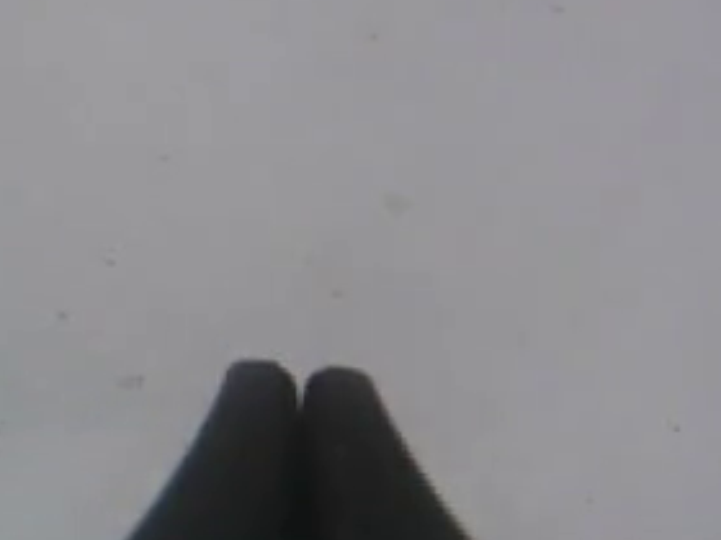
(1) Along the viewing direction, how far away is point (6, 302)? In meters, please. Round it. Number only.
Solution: 0.29
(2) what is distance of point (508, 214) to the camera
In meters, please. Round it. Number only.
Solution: 0.29
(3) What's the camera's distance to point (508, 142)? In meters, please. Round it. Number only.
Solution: 0.29
